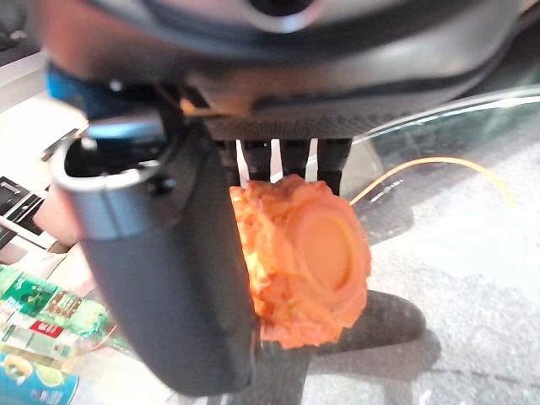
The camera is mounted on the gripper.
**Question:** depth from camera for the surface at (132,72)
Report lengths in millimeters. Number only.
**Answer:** 47

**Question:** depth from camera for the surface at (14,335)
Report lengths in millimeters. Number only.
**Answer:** 360

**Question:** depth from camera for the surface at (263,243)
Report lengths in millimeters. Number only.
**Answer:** 103

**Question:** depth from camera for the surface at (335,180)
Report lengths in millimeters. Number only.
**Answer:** 135

